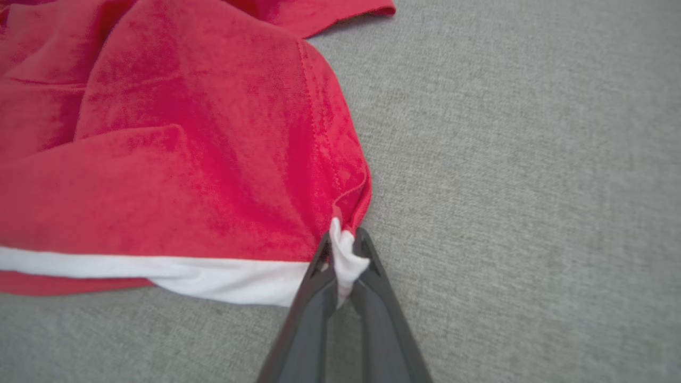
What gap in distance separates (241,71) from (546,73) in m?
0.14

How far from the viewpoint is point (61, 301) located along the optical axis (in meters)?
0.10

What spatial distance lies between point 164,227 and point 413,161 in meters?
0.10

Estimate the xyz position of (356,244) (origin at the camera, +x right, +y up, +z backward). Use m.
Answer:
(0.006, -0.011, -0.091)

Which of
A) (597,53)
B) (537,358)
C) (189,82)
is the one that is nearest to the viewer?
(537,358)

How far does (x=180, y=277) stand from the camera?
96mm

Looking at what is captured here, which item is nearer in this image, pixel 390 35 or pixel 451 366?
pixel 451 366

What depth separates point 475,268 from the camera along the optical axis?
3.62 inches

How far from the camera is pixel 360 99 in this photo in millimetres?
124

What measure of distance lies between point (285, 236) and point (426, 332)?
0.06m

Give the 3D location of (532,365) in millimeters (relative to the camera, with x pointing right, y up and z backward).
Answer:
(60, -48, -80)

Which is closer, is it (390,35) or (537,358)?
(537,358)

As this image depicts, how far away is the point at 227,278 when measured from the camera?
3.73 inches

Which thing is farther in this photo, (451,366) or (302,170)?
(302,170)

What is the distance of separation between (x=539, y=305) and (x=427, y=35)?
0.14 meters

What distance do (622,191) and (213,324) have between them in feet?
0.54

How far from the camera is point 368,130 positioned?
0.12m

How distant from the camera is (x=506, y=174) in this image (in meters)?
0.10

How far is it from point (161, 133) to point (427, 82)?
12.1 centimetres

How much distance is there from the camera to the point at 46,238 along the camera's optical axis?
0.09 m

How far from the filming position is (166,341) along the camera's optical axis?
0.299 ft

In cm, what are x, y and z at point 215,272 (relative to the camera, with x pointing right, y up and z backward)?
(-4.6, -2.1, -9.6)

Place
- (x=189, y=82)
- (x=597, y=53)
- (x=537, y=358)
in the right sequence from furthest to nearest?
(x=597, y=53), (x=189, y=82), (x=537, y=358)
